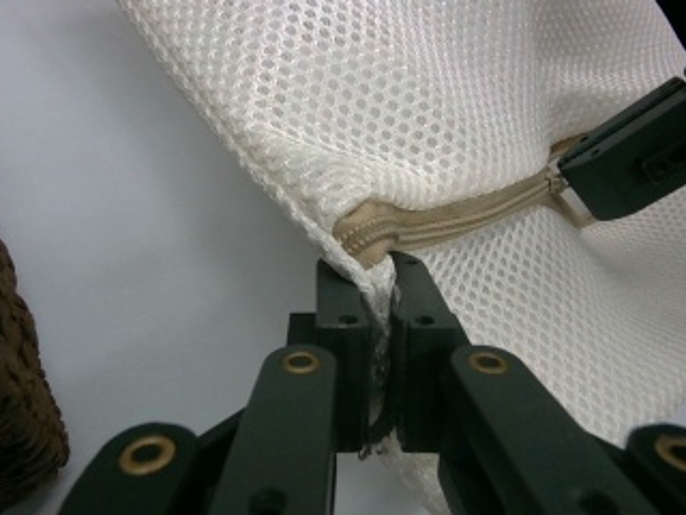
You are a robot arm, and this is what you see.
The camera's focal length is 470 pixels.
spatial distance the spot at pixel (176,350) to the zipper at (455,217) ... 9.7 centimetres.
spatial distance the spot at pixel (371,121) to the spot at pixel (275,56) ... 3.2 centimetres.
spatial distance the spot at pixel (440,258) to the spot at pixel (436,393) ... 7.6 centimetres.
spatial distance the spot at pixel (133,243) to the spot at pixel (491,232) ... 12.3 centimetres.
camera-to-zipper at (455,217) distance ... 15.5 centimetres.
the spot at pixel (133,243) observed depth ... 15.1 centimetres.
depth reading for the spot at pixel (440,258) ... 14.9 centimetres.
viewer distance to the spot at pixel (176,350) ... 13.4 centimetres.
